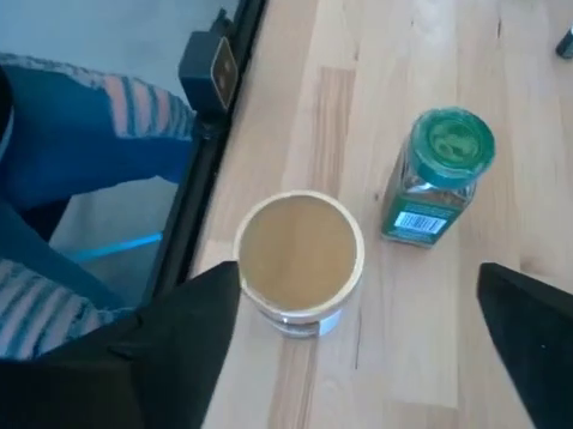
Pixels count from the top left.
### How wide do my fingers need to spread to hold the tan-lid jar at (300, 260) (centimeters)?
6 cm.

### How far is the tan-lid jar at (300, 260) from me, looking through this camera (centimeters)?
17 cm.

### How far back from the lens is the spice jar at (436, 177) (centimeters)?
20 cm.

